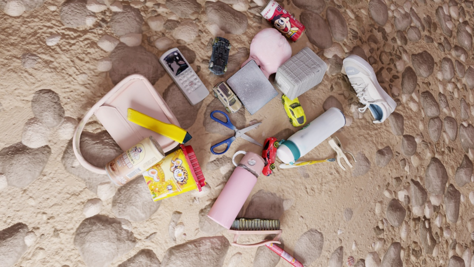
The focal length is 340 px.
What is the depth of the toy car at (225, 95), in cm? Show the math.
Opposite edges: (216, 84), (238, 110)
True size across the view ≈ 9.0 cm
Apparent size = √((238 - 216)² + (110 - 84)²) = 34 px
Depth = focal length · true size / apparent size = 340 · 9.0 / 34 = 90.0 cm
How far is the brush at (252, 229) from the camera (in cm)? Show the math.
Opposite edges: (229, 230), (281, 232)
True size across the view ≈ 13.6 cm
Apparent size = √((281 - 229)² + (232 - 230)²) = 52 px
Depth = focal length · true size / apparent size = 340 · 13.6 / 52 = 88.9 cm
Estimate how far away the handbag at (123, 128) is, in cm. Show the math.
Opposite edges: (78, 162), (165, 102)
True size across the view ≈ 24.2 cm
Apparent size = √((165 - 78)² + (162 - 102)²) = 106 px
Depth = focal length · true size / apparent size = 340 · 24.2 / 106 = 77.6 cm
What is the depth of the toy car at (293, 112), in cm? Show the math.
Opposite edges: (284, 94), (298, 126)
True size across the view ≈ 10.0 cm
Apparent size = √((298 - 284)² + (126 - 94)²) = 35 px
Depth = focal length · true size / apparent size = 340 · 10.0 / 35 = 97.1 cm
